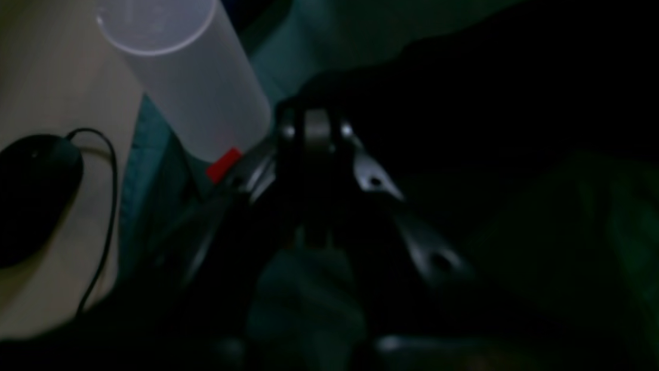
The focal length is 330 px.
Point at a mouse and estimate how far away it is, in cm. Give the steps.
Position in the image: (18, 193)
Endpoints: (25, 259), (74, 130)
Size in the image = sqrt((74 - 25)**2 + (259 - 130)**2) = 138 px
Real size ~ 10.7 cm
Distance from the camera = focal length * real size / size in the image = 330 * 10.7 / 138 = 25.6 cm
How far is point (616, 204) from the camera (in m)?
0.259
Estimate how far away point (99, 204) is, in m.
0.261
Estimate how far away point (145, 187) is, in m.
0.263
